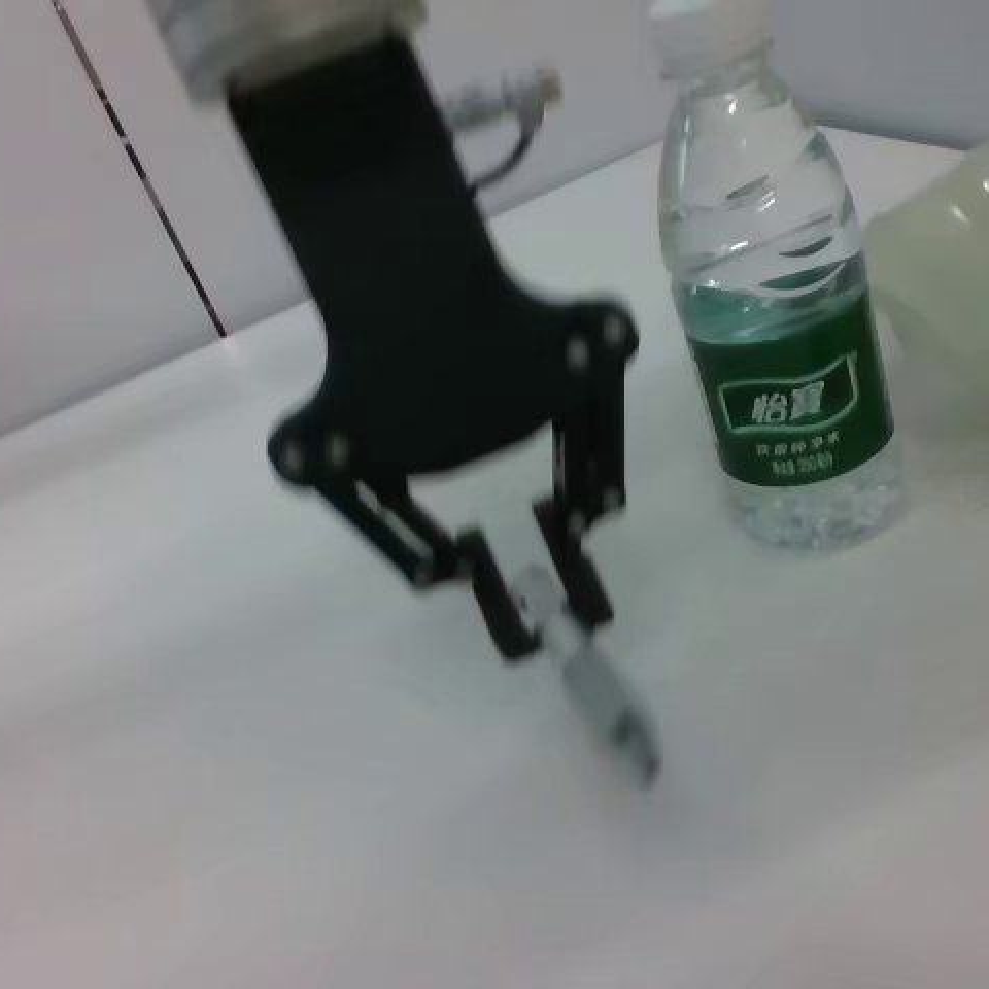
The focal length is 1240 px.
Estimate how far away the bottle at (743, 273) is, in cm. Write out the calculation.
Actual span ~ 5.7 cm
Edges: (672, 286), (862, 253)
Span in the image = sqrt((862 - 672)**2 + (286 - 253)**2) = 193 px
Distance from the camera = focal length * actual span / span in the image = 1240 * 5.7 / 193 = 36.6 cm
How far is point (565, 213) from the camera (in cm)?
81.6
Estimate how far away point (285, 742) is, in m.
0.420
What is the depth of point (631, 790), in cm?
34.9
